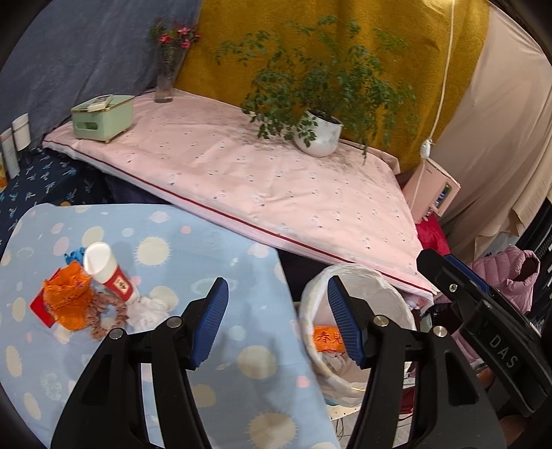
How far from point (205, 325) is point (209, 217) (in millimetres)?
334

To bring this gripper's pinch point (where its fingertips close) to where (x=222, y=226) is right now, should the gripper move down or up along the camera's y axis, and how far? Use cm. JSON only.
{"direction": "up", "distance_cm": 3.0}

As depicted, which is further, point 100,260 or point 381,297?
point 381,297

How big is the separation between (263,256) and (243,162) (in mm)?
271

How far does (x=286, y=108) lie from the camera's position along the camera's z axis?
1.820 feet

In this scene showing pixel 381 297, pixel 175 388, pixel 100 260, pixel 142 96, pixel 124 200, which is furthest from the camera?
pixel 142 96

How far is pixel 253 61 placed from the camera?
721mm

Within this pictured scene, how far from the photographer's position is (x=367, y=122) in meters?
0.527

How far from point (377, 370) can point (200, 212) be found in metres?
0.392

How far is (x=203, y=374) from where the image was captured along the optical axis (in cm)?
21.1

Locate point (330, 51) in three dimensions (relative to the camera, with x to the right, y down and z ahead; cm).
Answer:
(19.6, -63.2, 56.8)

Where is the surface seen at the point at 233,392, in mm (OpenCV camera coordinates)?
(-56, 214, 204)

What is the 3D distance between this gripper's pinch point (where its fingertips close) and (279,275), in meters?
0.240

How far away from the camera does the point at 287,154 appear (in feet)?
2.117

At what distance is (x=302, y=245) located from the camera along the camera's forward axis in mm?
393

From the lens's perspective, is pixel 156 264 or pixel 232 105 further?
pixel 232 105

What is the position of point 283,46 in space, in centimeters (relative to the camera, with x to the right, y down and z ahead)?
(2.6, -71.2, 63.1)

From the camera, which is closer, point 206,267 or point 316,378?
point 316,378

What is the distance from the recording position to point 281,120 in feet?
1.905

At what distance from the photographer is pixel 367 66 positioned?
0.493m

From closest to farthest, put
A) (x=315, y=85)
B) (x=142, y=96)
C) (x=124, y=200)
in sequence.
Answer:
1. (x=315, y=85)
2. (x=124, y=200)
3. (x=142, y=96)

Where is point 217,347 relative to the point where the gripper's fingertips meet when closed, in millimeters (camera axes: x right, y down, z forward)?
(-80, 132, 114)

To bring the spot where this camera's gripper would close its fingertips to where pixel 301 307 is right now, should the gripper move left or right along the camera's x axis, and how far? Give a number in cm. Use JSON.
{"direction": "right", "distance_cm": 3.8}

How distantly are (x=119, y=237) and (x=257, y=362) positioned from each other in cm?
31.5

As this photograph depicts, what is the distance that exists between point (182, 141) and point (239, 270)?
1.386ft

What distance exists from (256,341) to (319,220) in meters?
0.274

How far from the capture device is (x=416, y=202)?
0.675 meters
